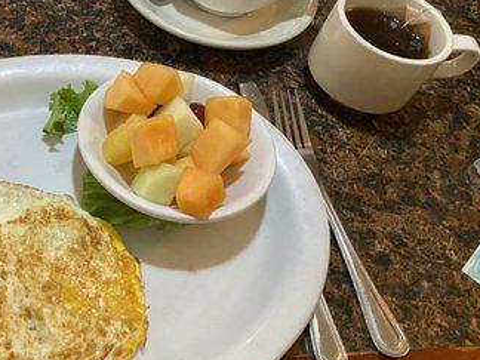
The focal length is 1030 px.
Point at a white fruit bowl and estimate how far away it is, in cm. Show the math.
Position in the image: (237, 180)
Endpoints: (79, 144), (273, 175)
Span in pixels = sqrt((273 - 79)**2 + (175 - 144)**2) = 196 px
Real span ~ 11.5 cm
Depth = focal length * real span / span in pixels = 1030 * 11.5 / 196 = 60.4 cm
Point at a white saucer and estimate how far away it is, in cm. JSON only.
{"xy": [212, 24], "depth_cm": 73.9}
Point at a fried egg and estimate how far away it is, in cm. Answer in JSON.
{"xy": [11, 298], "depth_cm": 55.6}
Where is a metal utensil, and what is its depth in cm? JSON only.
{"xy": [322, 313], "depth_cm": 58.4}
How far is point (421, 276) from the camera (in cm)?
62.1
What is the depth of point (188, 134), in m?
0.596
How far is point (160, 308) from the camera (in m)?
0.578
